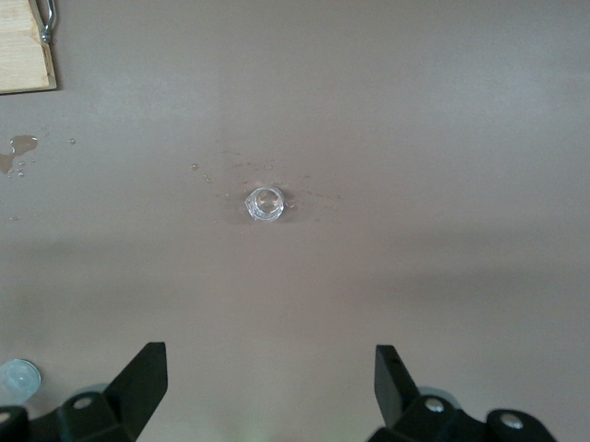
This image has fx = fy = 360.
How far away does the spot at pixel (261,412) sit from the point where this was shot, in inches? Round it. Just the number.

24

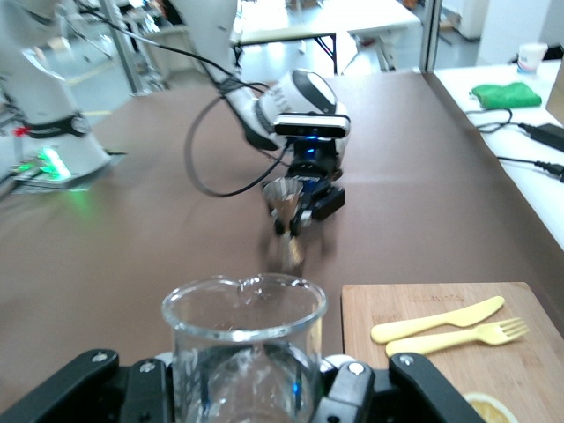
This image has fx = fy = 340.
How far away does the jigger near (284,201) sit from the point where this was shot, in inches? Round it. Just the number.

18

